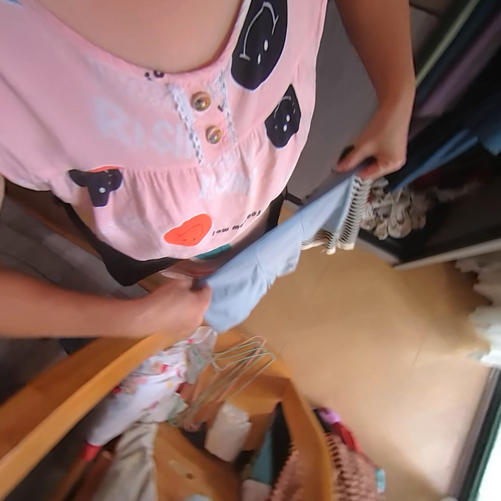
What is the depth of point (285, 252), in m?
0.42
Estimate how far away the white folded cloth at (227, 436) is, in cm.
79.1
